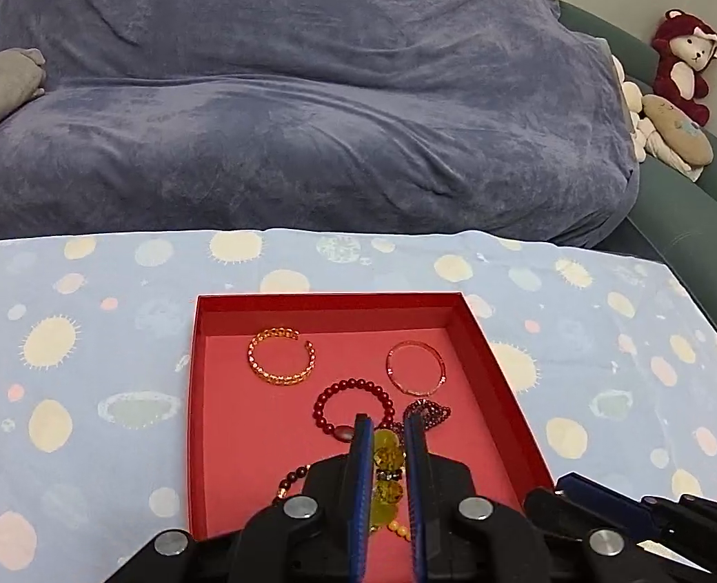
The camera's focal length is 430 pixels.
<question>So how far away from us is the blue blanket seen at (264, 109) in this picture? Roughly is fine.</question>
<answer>Around 35 inches.</answer>
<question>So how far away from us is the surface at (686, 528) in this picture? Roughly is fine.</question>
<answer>Around 5 inches.</answer>
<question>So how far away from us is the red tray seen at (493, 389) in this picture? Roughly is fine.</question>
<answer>Around 13 inches.</answer>
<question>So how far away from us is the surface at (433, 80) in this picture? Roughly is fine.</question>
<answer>Around 45 inches.</answer>
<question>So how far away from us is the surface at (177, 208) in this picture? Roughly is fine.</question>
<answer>Around 32 inches.</answer>
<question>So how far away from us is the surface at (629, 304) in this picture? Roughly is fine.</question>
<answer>Around 20 inches.</answer>
